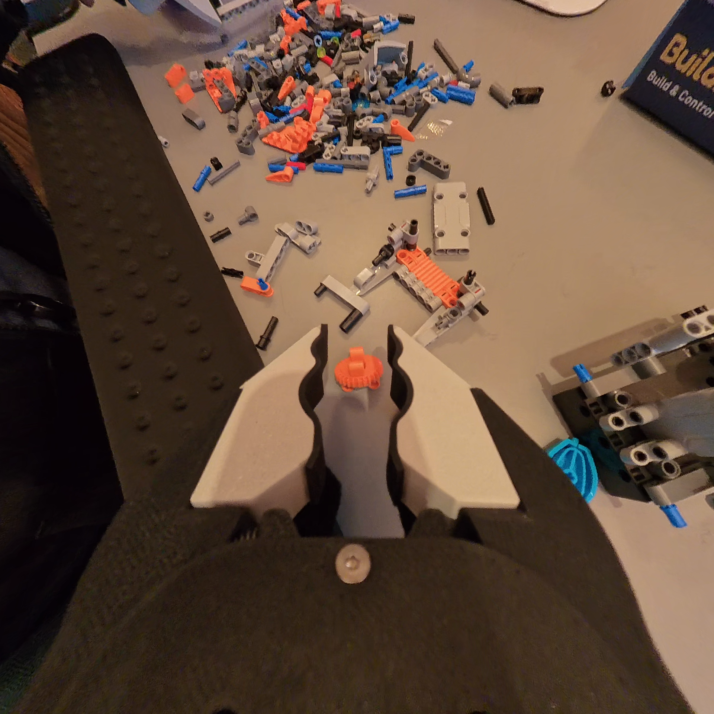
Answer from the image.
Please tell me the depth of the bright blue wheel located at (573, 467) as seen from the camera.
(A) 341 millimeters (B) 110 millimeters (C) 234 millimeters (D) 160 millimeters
D
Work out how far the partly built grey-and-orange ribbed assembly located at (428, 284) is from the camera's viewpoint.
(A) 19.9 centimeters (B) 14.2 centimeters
A
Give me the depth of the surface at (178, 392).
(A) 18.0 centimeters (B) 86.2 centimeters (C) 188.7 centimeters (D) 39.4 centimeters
A
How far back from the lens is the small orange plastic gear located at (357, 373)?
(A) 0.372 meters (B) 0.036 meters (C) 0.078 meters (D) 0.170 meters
D
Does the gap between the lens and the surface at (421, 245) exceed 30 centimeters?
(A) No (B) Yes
A
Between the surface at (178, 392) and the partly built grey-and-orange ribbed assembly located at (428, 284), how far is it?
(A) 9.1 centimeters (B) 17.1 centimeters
B
